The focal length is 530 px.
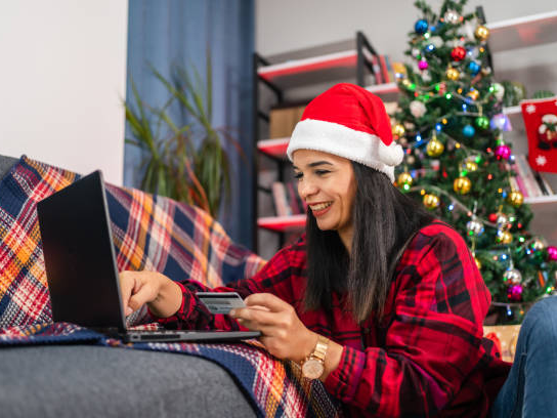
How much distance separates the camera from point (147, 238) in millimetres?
1542

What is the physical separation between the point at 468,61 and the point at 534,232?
1078mm

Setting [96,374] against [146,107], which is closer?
[96,374]

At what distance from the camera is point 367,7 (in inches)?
138

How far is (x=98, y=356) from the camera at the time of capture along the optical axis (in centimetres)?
62

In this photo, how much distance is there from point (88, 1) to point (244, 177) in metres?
1.76

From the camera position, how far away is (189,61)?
305 cm

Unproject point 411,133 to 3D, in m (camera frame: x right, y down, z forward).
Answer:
(0.63, -0.36, 2.55)

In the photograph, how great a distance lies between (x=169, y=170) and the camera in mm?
2550

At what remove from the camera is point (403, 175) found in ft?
7.73

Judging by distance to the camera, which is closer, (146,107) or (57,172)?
(57,172)

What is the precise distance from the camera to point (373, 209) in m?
1.08

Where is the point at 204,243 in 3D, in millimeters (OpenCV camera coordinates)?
(-248, 115, 1765)

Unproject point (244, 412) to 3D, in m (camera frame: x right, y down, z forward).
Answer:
(-0.05, 0.29, 0.74)

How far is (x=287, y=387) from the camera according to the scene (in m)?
0.84

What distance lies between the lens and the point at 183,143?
8.54ft

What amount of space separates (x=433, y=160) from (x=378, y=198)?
153cm

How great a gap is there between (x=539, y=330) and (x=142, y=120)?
2.03 meters

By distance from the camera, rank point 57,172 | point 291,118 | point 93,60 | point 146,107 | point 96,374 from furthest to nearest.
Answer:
point 291,118, point 146,107, point 93,60, point 57,172, point 96,374

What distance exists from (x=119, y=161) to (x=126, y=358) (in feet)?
4.73

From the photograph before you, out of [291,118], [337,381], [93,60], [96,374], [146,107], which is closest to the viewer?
[96,374]

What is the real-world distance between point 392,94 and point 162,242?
6.79 ft

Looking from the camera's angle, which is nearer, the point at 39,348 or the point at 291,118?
the point at 39,348
